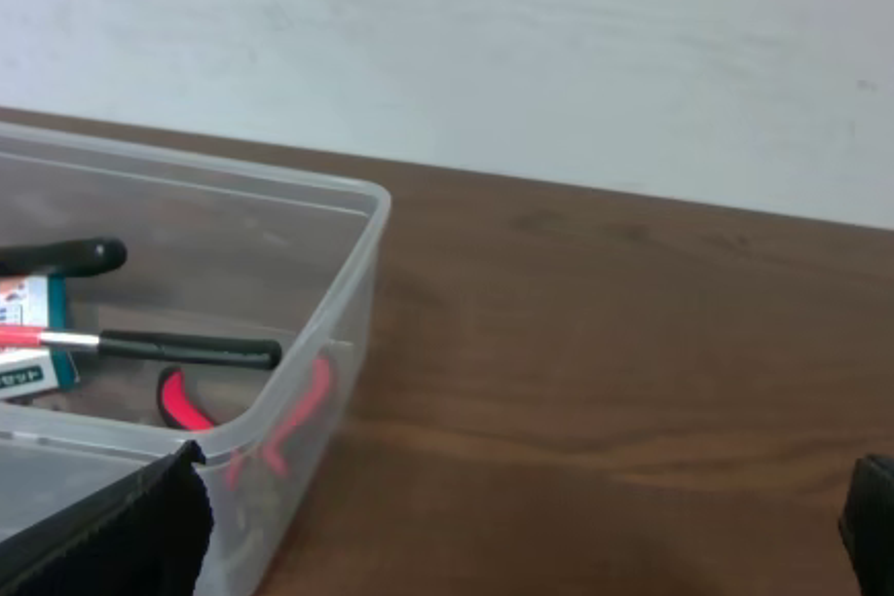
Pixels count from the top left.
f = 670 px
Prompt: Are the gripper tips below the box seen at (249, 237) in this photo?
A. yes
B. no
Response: A

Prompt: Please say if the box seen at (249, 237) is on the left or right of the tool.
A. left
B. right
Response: A

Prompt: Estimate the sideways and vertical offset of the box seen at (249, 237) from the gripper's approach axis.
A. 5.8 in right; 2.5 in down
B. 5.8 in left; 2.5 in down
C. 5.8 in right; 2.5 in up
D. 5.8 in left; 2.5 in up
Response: B

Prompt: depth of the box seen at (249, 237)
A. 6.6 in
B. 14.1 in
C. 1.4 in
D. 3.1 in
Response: B

